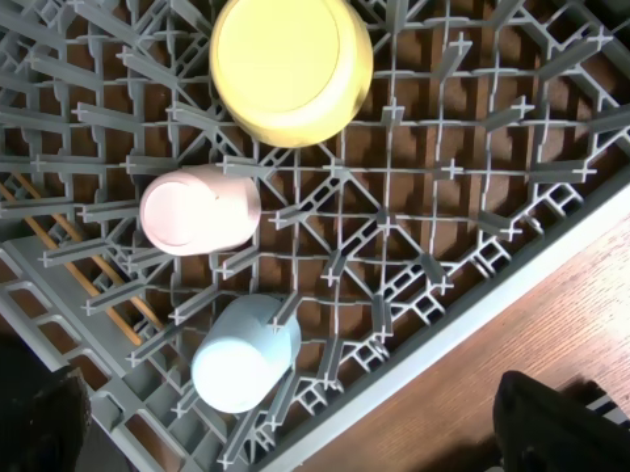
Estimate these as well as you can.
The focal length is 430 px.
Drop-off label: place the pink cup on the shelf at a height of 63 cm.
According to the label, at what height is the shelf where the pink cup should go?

63 cm

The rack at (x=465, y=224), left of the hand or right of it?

Right.

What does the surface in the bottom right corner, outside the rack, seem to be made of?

wood

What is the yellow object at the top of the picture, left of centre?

an upside-down bowl or cup

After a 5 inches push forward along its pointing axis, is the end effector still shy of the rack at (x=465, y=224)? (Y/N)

Y.

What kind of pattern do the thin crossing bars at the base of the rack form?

a grid

